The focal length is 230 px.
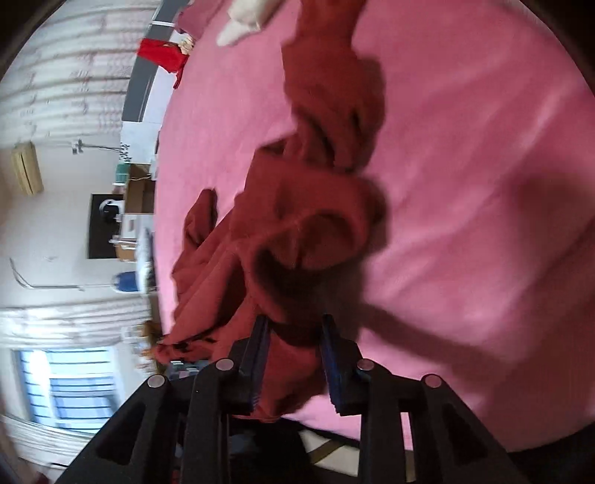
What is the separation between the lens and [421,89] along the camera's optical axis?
0.259 feet

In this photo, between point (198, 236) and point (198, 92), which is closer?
point (198, 236)

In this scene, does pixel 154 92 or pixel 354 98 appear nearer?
pixel 354 98

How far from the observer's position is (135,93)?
1084 mm

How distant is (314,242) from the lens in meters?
0.118

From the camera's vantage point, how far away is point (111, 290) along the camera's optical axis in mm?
1620

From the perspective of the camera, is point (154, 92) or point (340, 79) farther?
point (154, 92)

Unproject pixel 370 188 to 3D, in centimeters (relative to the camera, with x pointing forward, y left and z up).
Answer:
(11.6, -4.3, 3.8)

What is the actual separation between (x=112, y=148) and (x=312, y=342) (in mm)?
2467

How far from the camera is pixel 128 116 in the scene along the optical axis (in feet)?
4.073

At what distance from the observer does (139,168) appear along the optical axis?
185.1 centimetres

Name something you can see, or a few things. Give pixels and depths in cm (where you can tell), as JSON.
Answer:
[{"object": "window", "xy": [70, 383]}, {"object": "bedspread", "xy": [465, 167]}, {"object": "dark red garment", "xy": [308, 223], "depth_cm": 11.6}]

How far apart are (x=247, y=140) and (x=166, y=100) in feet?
5.938

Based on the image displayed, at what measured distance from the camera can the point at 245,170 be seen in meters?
0.213

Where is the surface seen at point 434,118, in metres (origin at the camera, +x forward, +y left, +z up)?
(0.080, -0.070, 0.068)

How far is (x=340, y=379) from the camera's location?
7.4 cm

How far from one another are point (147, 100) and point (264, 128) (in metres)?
1.873

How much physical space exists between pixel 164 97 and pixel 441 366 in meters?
2.049
